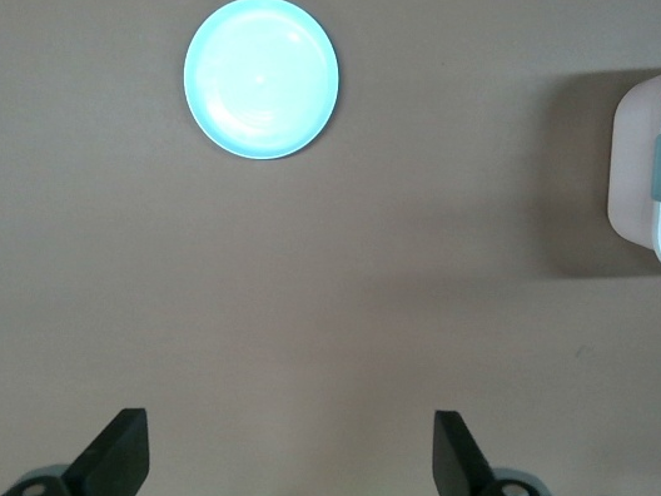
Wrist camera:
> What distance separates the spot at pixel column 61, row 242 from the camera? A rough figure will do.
25 in.
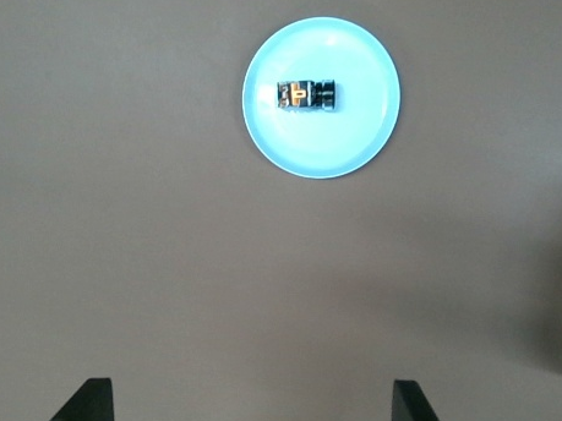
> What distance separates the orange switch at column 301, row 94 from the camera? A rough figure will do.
22 in.
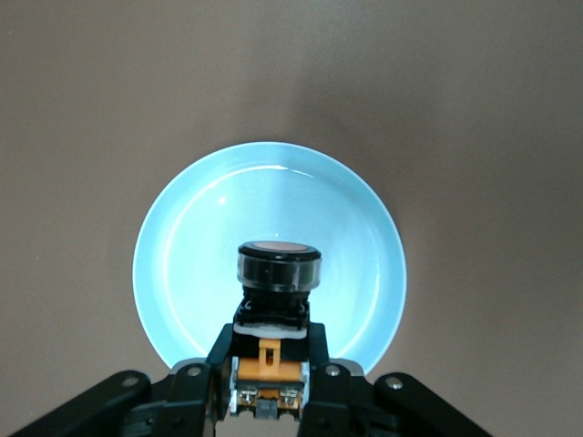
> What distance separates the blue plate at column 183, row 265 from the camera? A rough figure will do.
10 in.
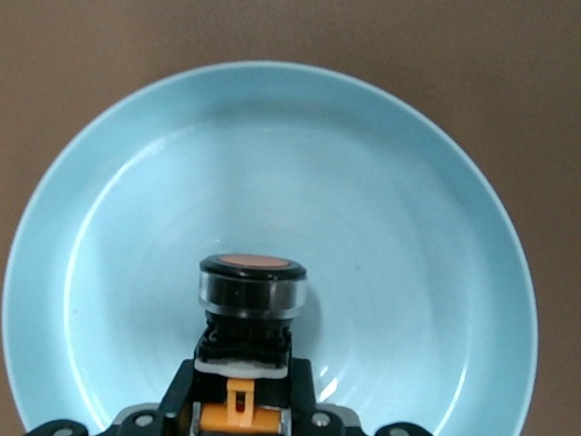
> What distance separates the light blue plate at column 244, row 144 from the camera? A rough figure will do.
7 in.
